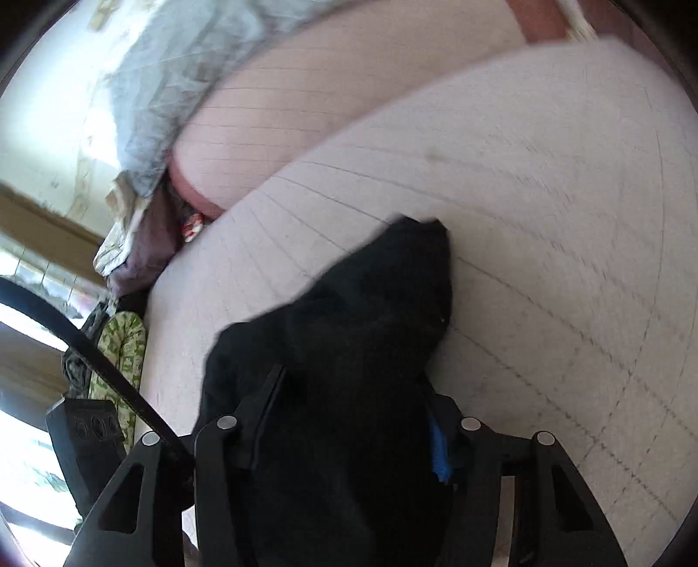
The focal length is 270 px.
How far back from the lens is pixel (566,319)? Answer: 4.1 inches from the camera.
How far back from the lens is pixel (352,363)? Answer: 4.5 inches from the camera.
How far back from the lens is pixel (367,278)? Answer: 5.4 inches from the camera.
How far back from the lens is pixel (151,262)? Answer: 22.1 inches from the camera.
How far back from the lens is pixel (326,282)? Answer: 6.0 inches from the camera.
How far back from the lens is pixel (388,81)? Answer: 10.9 inches from the camera.
